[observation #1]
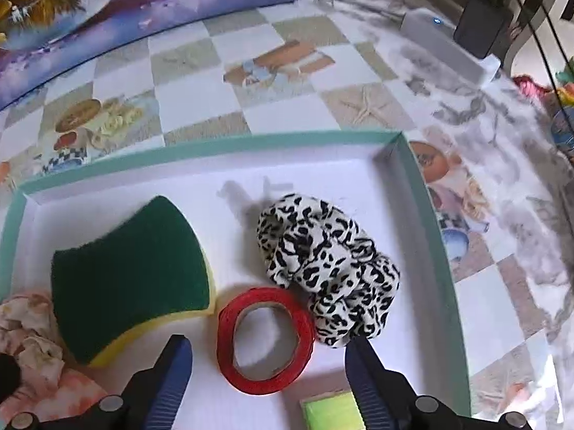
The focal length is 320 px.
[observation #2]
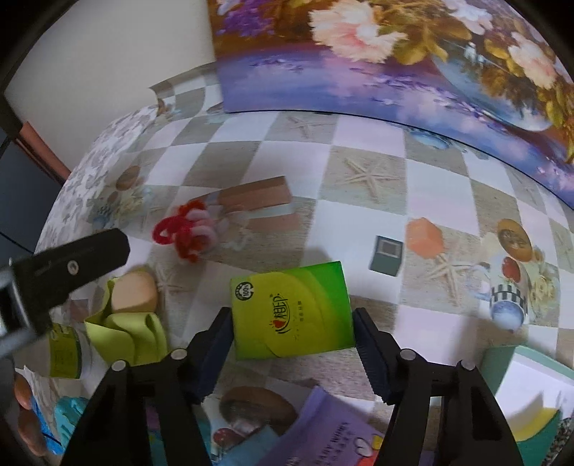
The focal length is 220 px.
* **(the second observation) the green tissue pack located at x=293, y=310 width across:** 60 millimetres
